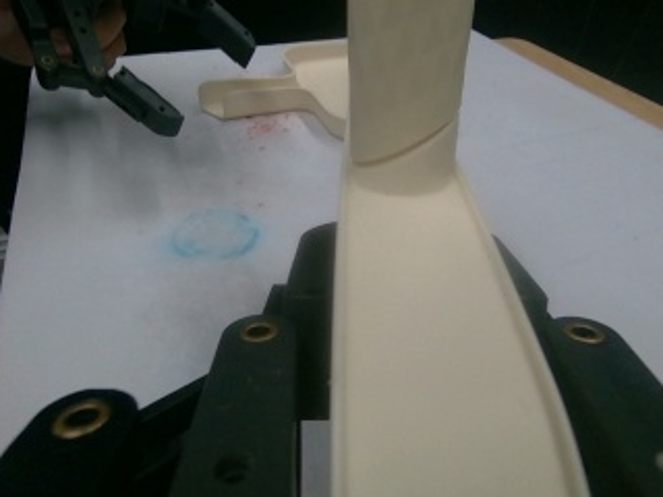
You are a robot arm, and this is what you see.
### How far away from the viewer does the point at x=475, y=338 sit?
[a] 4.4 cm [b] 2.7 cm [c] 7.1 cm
c

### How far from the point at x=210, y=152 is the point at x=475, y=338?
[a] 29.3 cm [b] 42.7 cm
a

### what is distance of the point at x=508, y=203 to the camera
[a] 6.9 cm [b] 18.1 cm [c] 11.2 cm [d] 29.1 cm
d

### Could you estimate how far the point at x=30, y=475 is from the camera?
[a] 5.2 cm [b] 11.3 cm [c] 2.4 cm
a

